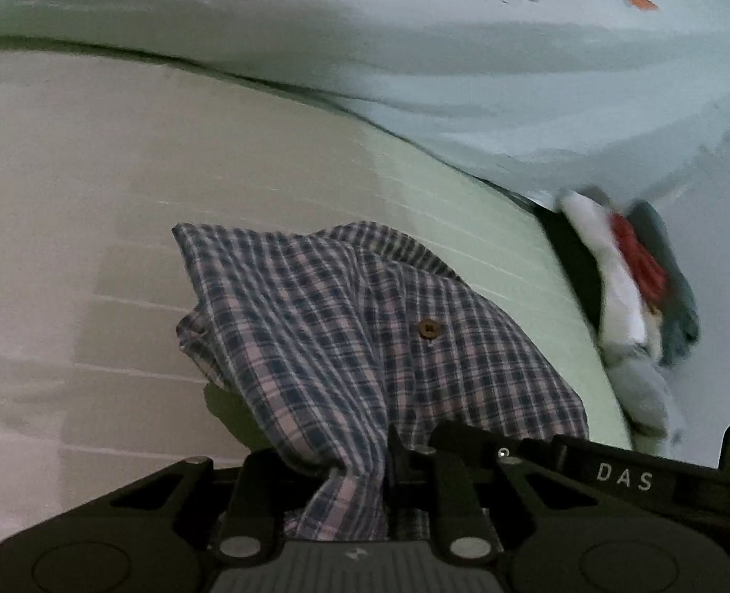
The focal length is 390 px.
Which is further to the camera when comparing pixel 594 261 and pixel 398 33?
pixel 594 261

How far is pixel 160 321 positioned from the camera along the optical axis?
0.638ft

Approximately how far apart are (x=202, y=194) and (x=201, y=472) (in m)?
0.233

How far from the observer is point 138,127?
0.265 metres

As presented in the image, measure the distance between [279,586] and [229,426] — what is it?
0.493 feet

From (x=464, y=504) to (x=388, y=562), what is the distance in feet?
0.078

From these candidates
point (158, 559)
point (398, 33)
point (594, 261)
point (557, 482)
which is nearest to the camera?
point (158, 559)

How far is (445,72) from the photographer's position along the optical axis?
451mm

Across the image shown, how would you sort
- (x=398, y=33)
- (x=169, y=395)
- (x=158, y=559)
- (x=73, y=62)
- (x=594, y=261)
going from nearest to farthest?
(x=158, y=559) < (x=169, y=395) < (x=73, y=62) < (x=398, y=33) < (x=594, y=261)

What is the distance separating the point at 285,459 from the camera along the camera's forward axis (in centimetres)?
8.5

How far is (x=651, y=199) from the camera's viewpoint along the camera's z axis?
2.176 feet

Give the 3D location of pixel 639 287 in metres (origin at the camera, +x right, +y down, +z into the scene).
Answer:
(0.435, -0.023, 0.504)

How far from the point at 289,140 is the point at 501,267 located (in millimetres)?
290

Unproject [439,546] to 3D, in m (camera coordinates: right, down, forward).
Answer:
(0.013, 0.042, 0.055)

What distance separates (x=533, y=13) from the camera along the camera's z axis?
35.6cm

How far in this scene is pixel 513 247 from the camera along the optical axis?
530mm

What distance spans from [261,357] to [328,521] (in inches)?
1.77

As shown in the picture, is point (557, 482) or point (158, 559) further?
point (557, 482)

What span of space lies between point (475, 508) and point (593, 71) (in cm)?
62.5

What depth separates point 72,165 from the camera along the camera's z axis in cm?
21.1

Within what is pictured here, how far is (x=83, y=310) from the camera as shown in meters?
0.170

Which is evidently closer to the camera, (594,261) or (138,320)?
(138,320)

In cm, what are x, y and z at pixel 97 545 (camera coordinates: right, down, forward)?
(-4.7, 4.2, 4.5)
